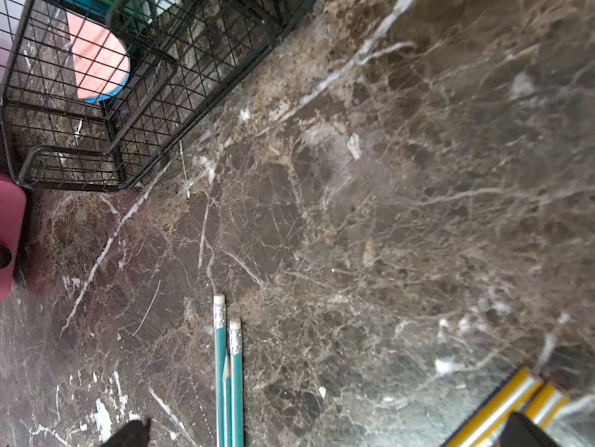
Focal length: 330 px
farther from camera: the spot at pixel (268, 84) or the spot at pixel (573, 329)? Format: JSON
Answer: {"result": "spot at pixel (268, 84)"}
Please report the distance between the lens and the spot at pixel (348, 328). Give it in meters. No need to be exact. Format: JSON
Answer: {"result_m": 0.16}
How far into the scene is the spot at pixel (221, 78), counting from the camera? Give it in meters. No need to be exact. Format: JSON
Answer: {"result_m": 0.21}
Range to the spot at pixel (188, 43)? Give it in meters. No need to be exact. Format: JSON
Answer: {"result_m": 0.23}
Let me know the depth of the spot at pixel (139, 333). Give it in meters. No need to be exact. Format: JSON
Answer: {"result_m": 0.28}
